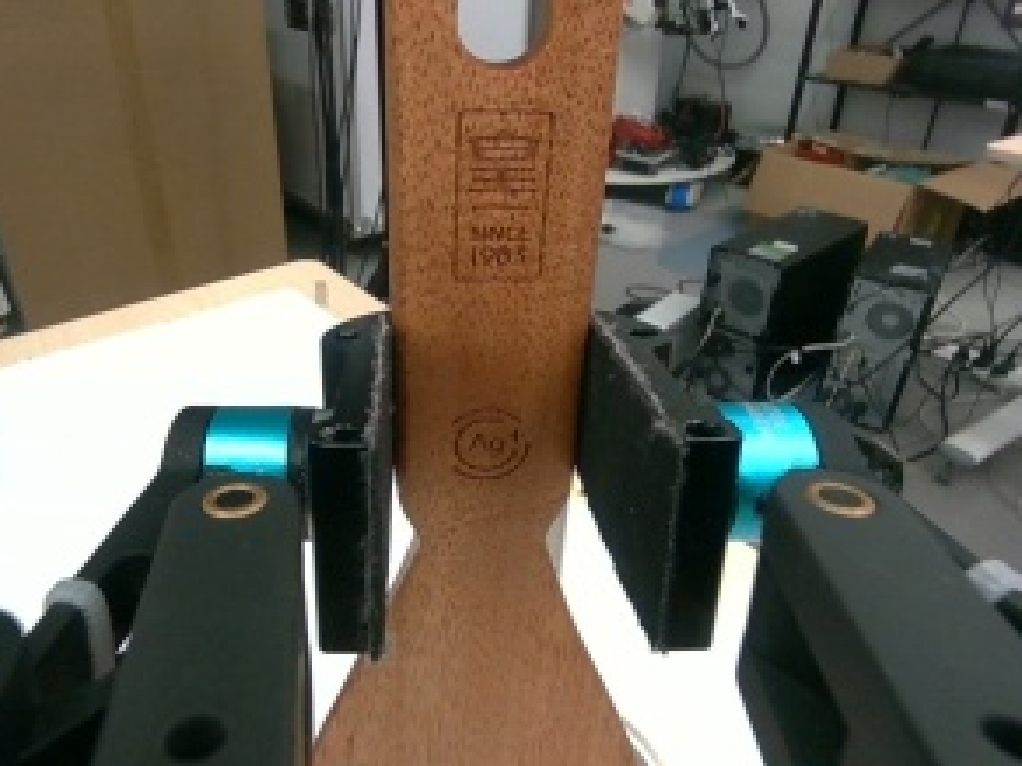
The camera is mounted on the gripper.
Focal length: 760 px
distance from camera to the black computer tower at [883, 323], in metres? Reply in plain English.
I'd say 1.544 m.

